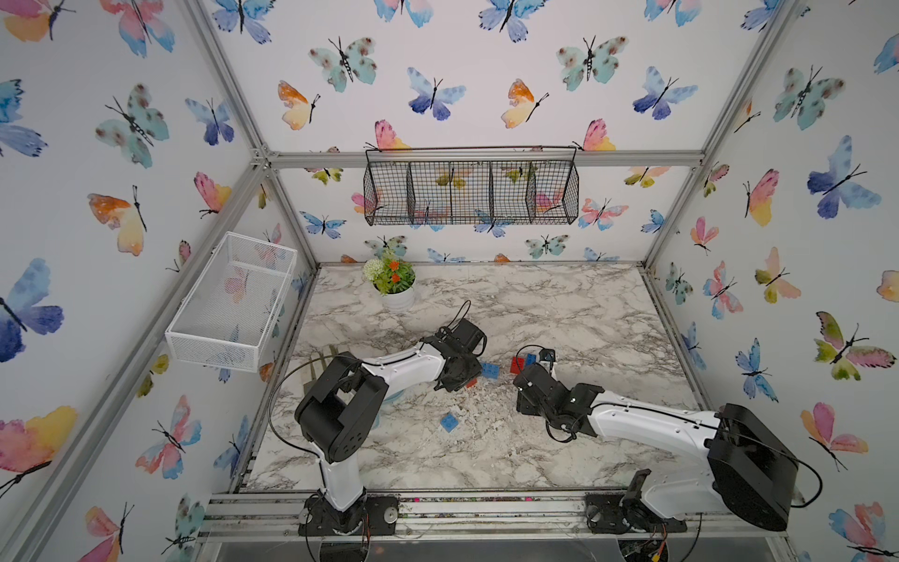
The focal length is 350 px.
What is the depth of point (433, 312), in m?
1.106
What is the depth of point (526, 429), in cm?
87.4
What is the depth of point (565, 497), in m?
0.787
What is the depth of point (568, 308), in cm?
111.2
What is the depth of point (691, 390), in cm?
95.6
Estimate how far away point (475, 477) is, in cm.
80.7
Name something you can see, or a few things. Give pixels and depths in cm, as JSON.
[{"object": "white pot artificial plant", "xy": [395, 280], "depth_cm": 99.2}, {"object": "small blue lego brick", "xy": [449, 422], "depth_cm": 87.2}, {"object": "aluminium base rail", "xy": [566, 509], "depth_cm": 76.7}]
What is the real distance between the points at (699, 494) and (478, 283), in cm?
80.2
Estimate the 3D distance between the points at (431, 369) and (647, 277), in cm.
96.0
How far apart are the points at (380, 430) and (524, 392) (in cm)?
40.3
